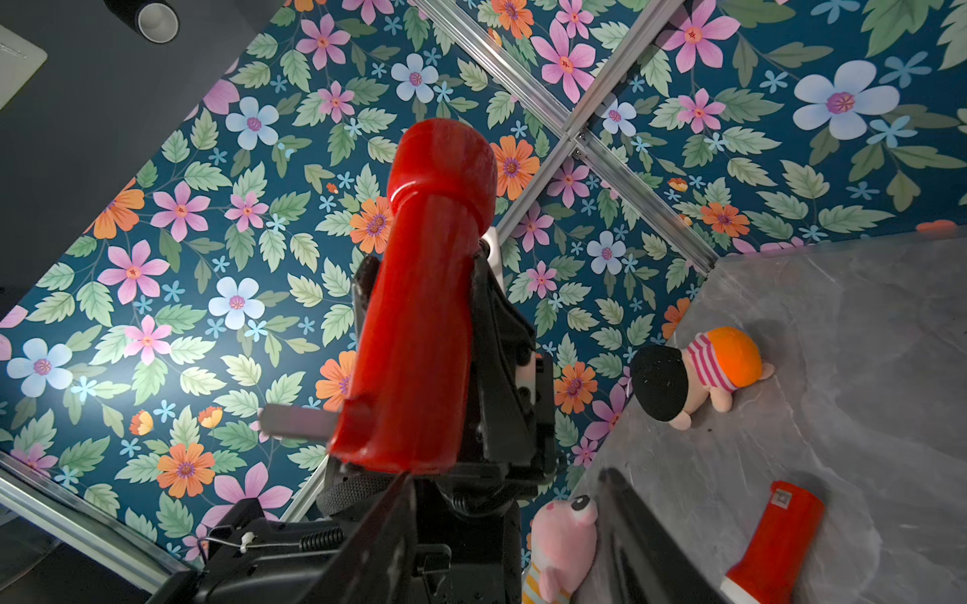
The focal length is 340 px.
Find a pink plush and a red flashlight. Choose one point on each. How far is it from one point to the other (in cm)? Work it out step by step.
Pink plush: pixel (562, 529), depth ≈ 48.1 cm
Red flashlight: pixel (401, 420), depth ≈ 9.3 cm
Difference in the image plane ≈ 30.3 cm
Depth difference = 48.1 - 9.3 = 38.8 cm
Distance = sqrt(difference in the image plane^2 + depth difference^2) = sqrt(30.3^2 + 38.8^2) = 49.2 cm
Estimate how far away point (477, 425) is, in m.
0.141
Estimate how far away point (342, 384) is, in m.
0.620
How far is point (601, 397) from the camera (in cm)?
70.5
